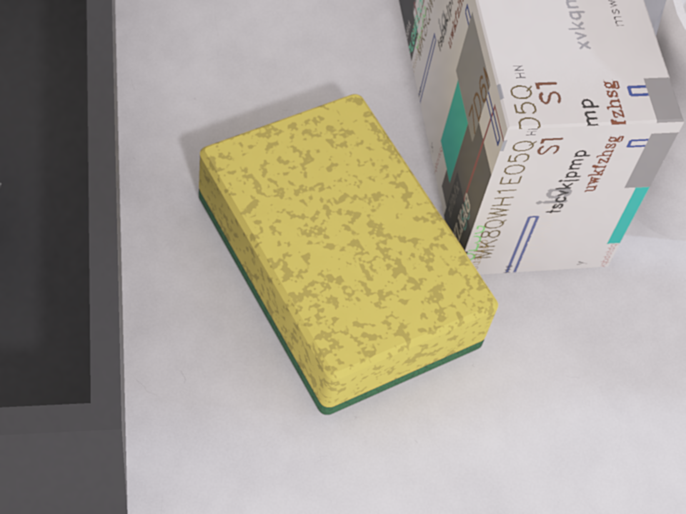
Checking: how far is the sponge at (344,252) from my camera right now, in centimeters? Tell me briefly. 49.9 centimetres, roughly.
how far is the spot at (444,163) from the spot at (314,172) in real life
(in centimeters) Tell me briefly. The distance is about 5.9 centimetres.
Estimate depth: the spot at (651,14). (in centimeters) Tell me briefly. Looks like 58.6 centimetres.
